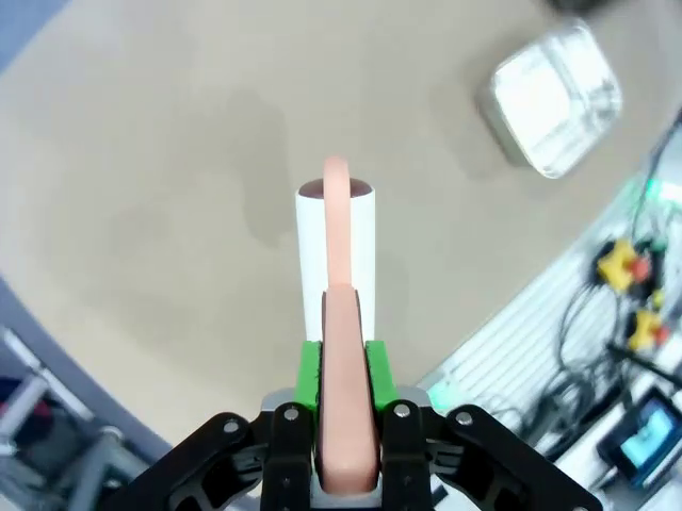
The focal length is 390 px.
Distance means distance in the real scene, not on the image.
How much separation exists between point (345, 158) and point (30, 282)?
374 mm

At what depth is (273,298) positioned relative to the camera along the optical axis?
15.37 inches

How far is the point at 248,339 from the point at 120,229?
17.5 cm

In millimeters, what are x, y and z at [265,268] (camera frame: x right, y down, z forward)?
(-74, 7, 382)

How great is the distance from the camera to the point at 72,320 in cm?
35.3

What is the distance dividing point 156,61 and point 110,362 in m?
0.324

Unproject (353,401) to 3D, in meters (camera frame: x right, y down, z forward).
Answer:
(0.004, 0.044, 0.115)

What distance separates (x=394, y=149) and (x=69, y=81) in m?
0.348

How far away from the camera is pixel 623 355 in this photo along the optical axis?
59.8 cm

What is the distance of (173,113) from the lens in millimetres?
328

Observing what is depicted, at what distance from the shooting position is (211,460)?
0.088 m

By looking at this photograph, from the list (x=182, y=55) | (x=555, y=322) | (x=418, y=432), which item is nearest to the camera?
(x=418, y=432)

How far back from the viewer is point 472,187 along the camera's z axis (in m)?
0.403

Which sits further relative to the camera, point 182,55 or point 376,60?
point 376,60

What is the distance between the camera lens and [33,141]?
300mm

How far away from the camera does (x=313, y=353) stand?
14.1 cm

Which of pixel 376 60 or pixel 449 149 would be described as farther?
pixel 449 149

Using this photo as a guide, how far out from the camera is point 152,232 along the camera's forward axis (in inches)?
13.82

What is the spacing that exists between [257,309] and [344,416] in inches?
11.55

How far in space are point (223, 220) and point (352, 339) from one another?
0.847 feet

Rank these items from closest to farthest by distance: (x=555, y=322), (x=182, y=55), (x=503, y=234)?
1. (x=182, y=55)
2. (x=503, y=234)
3. (x=555, y=322)

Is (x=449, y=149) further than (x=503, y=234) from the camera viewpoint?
No

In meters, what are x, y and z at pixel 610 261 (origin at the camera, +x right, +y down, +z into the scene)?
(0.505, 0.000, 0.603)
